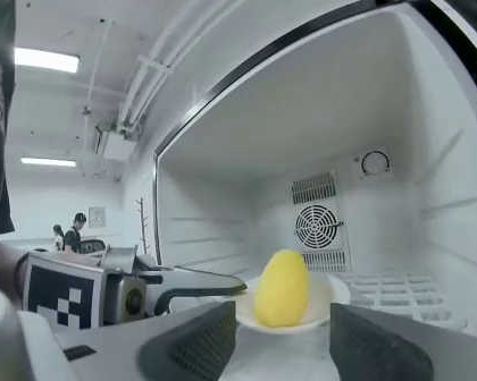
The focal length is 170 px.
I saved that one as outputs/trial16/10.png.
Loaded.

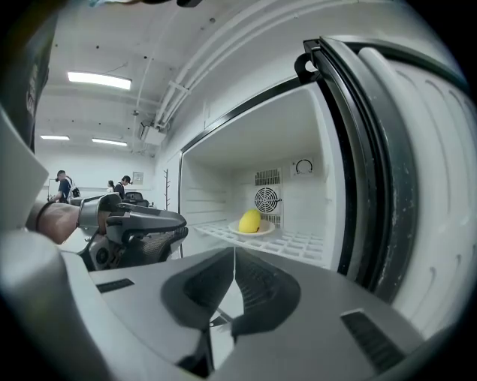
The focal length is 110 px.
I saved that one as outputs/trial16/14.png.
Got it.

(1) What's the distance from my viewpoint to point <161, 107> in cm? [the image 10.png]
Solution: 247.4 cm
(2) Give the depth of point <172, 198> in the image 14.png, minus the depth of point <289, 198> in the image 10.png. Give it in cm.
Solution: 195.6 cm
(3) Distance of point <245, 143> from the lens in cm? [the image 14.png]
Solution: 26.8 cm
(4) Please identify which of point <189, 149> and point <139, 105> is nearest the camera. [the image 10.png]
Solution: point <189, 149>
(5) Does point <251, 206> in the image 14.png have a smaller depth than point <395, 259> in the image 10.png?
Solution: no
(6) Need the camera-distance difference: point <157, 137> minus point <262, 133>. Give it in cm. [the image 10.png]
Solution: 220.6 cm
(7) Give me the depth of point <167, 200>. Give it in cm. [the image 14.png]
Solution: 249.3 cm
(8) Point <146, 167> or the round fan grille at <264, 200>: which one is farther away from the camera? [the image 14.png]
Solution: point <146, 167>
